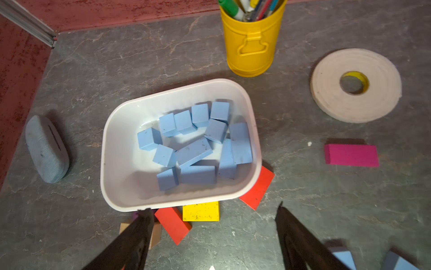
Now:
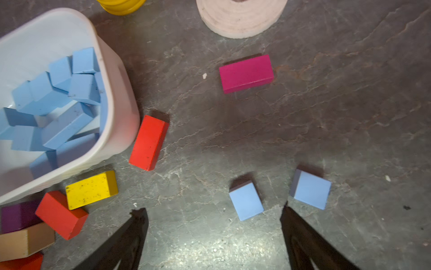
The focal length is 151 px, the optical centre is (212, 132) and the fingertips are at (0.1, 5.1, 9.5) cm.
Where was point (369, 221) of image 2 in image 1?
out of view
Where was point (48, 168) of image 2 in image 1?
[172, 182]
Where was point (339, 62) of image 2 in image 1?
out of view
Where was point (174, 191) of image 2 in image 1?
[270, 233]
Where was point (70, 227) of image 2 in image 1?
[180, 234]
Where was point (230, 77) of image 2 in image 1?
[337, 154]
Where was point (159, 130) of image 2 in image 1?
[269, 180]
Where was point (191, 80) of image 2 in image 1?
[297, 144]
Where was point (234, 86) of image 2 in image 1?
[340, 162]
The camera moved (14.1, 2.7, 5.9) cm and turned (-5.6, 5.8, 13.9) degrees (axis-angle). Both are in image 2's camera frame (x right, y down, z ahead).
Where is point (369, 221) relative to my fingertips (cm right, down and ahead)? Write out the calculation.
Match in image 1: out of view, so can't triangulate
Depth ≈ 15.9 cm
Right of the camera ≈ 16.5 cm
Down from the camera ≈ 8.8 cm
Offset = (right, down, depth) - fingertips = (16.5, 8.8, 15.9) - (0.1, 5.1, 9.5) = (16.4, 3.7, 6.4) cm
If I closed now, would that point be between the fingertips? no
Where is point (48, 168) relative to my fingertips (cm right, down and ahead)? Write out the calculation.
Match in image 1: (172, 182)
Lens distortion: small
With the camera's turn undone = (172, 182) rotated by (5.6, -5.8, -13.9) degrees = (168, 177)
Parallax in x = 168 - 48 = 120 px
Pixels from centre = 168 - 212 = -44 px
Depth = (focal length · move right - pixels from centre · move ahead) / parallax = (151 · 14.1 - (-44) · 5.9) / 120 = (2129.1 - (-259.6)) / 120 = 2388.7 / 120 = 19.9 cm
Right of the camera ≈ -21.7 cm
Down from the camera ≈ 4.4 cm
Offset = (right, down, depth) - fingertips = (-21.7, 4.4, 19.9) - (0.1, 5.1, 9.5) = (-21.8, -0.7, 10.4) cm
If I closed now, would that point be between the fingertips? no
